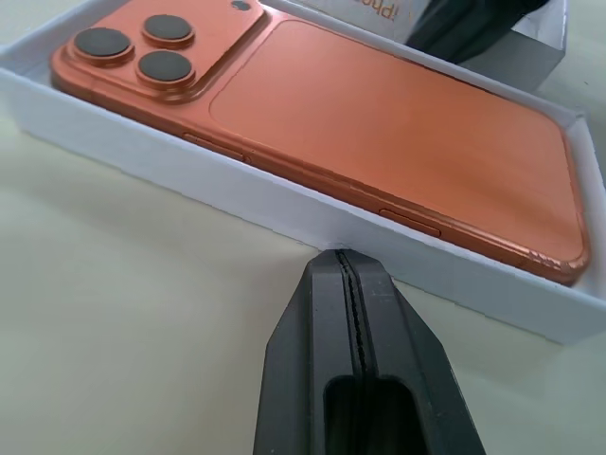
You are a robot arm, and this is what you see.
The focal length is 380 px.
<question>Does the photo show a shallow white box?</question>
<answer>yes</answer>
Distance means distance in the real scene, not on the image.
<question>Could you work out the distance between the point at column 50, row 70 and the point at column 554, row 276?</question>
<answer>0.139m</answer>
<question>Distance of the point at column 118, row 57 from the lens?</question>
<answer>0.096m</answer>
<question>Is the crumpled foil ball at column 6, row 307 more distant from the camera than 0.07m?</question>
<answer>I can't spot any crumpled foil ball.</answer>
